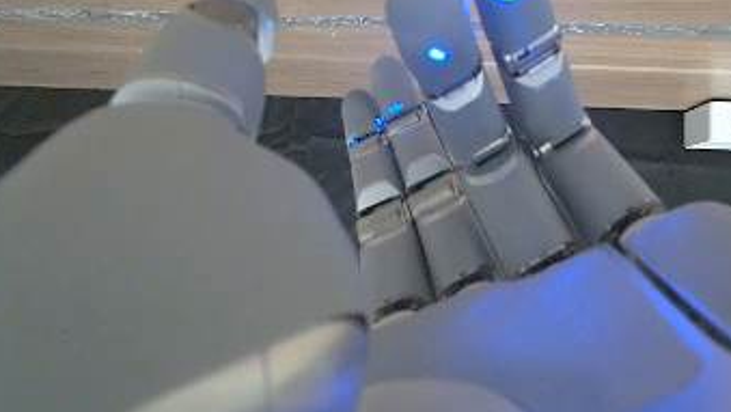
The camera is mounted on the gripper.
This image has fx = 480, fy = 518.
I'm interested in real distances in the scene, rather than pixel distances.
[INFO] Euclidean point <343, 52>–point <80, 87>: 40.0 centimetres
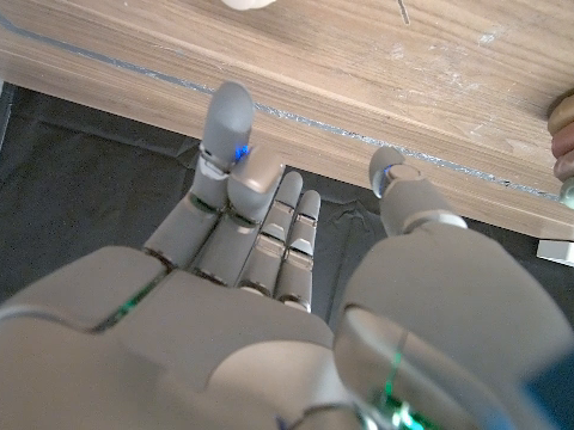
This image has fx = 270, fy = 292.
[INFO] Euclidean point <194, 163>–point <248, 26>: 39.0 centimetres
